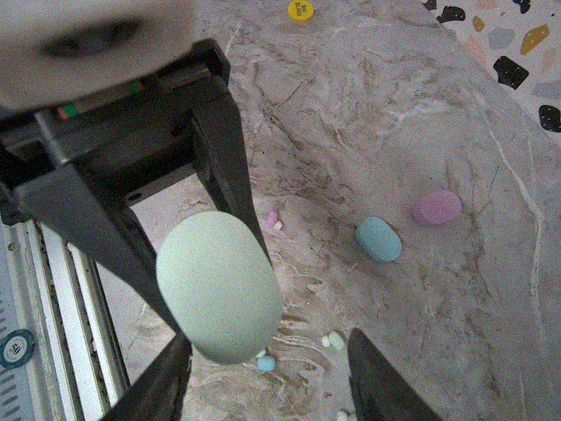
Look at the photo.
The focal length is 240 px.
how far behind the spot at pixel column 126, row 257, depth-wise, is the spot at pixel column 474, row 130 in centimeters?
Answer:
Something like 31.6 cm.
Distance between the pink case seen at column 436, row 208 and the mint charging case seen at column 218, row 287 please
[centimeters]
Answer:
About 34.0 cm apart.
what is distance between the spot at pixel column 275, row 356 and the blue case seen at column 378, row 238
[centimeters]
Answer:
Estimated: 19.1 cm.
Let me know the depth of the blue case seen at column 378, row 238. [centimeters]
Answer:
Estimated at 31.5 cm.
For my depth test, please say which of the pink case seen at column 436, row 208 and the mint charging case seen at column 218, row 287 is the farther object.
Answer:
The more distant is the pink case.
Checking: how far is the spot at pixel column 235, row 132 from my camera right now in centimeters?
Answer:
About 10.3 cm from the camera.
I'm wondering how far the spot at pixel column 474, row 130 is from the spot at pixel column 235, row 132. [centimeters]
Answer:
46.1 cm or so.
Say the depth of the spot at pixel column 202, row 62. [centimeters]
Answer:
Close to 10.5 cm.
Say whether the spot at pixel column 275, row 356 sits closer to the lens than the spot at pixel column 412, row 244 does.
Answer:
yes
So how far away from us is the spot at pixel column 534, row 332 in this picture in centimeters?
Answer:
Close to 31.7 cm.
